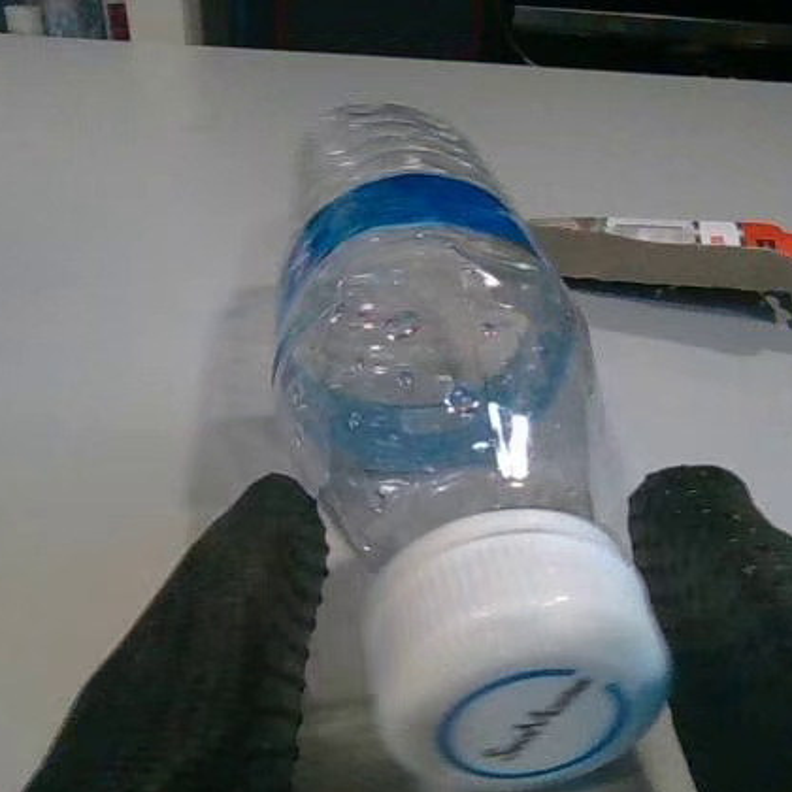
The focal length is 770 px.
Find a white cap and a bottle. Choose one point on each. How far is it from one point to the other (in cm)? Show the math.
White cap: at (519, 655), depth ≈ 7.0 cm
Bottle: at (436, 391), depth ≈ 10.4 cm
Gap across the image ≈ 2.8 cm
Depth gap = 10.4 - 7.0 = 3.4 cm
Distance = sqrt(gap across the image^2 + depth gap^2) = sqrt(2.8^2 + 3.4^2) = 4.4 cm
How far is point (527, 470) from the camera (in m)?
0.091
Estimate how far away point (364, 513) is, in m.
0.097
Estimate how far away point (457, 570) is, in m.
0.075
